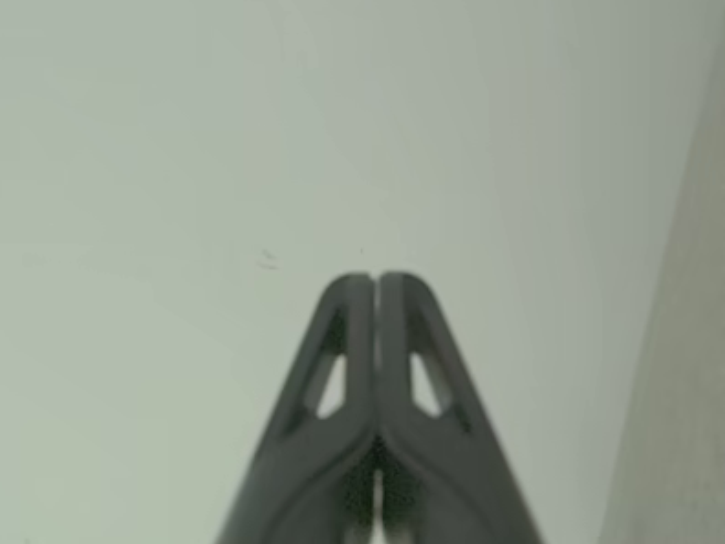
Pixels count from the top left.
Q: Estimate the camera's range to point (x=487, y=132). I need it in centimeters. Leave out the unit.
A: 59.3
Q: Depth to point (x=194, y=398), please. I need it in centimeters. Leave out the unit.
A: 71.3
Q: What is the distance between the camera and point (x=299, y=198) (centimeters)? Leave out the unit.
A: 61.8
